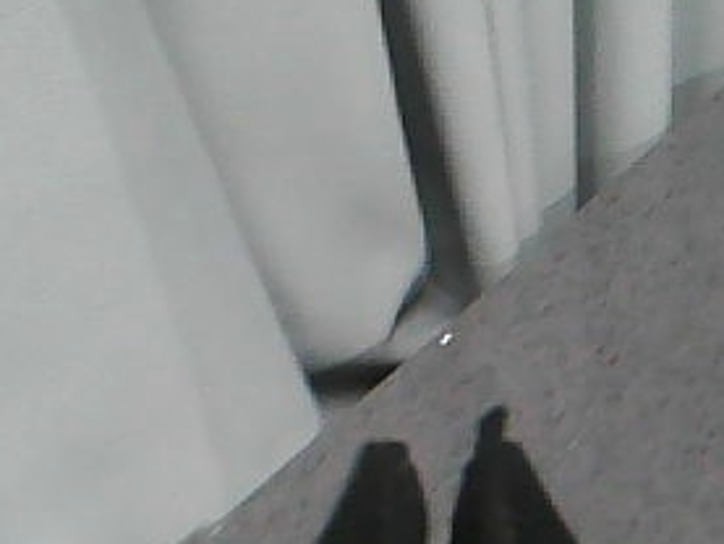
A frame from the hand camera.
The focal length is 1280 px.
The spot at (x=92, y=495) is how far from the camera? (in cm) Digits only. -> 42.1
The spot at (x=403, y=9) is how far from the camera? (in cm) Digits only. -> 48.9
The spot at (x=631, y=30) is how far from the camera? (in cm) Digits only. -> 58.1
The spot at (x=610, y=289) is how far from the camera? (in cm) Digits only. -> 53.1
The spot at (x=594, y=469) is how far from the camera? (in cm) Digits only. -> 46.0
